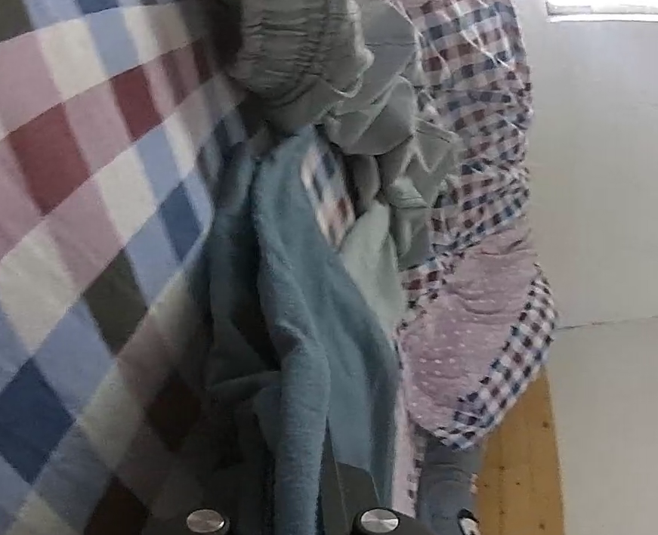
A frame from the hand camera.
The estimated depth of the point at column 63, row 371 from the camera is 11.1 centimeters.
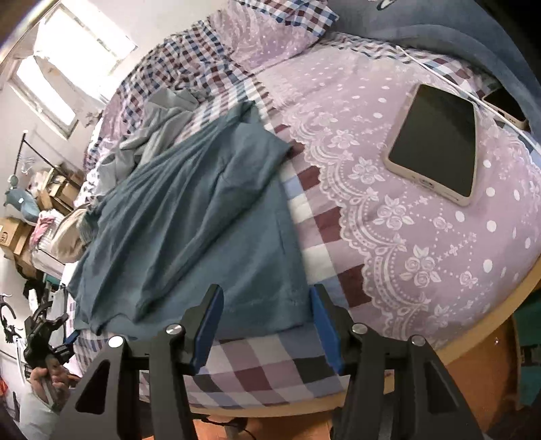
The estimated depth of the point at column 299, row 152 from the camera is 18.6 centimeters.
